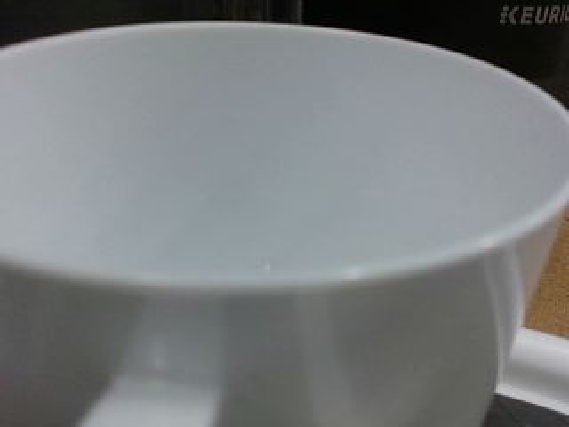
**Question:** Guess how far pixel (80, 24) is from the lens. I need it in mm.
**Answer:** 570 mm.

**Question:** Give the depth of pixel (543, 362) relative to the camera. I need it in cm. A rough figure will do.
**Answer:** 13 cm.

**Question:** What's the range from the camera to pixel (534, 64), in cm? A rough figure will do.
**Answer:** 33 cm.

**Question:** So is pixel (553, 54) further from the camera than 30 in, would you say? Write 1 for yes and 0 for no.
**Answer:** 0

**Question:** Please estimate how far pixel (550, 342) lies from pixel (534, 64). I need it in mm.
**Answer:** 244 mm.

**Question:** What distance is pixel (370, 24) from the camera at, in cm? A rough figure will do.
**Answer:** 37 cm.

